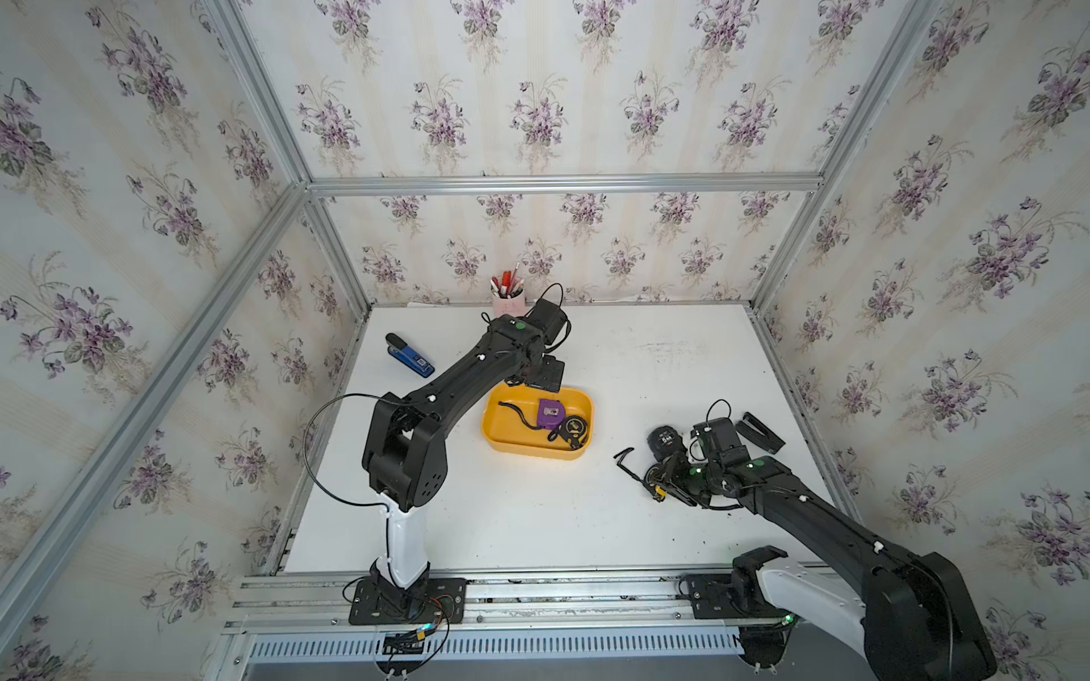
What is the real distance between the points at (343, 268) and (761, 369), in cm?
114.5
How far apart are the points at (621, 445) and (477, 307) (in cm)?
59.2
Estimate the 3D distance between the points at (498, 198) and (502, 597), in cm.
86.4
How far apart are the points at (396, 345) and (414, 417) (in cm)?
60.3
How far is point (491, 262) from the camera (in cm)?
114.9
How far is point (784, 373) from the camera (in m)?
1.135
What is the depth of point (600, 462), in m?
0.920
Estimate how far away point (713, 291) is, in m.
1.263
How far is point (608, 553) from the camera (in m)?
0.806
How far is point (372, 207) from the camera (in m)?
1.025
